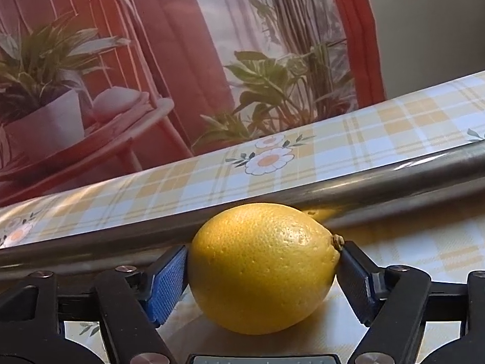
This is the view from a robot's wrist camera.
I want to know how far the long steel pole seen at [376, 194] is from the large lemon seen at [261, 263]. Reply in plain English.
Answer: Just about 8.3 centimetres.
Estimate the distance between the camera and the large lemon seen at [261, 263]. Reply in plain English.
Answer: I'd say 12.3 centimetres.
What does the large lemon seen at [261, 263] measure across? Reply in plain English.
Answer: Around 5.1 centimetres across.
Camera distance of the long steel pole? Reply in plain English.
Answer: 18.2 centimetres.
